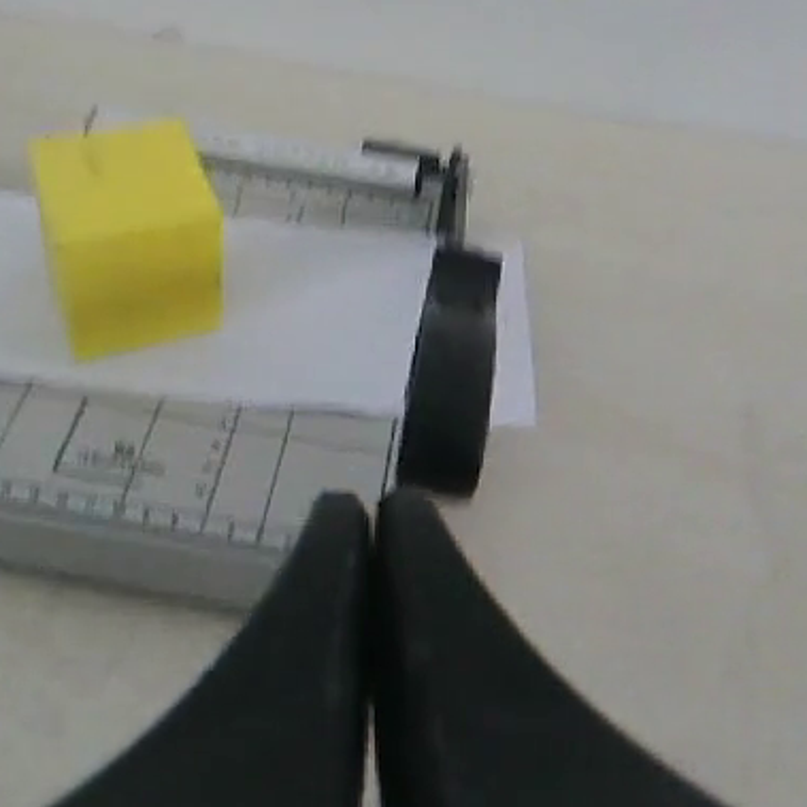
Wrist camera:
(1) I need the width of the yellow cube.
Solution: roughly 6.4 cm
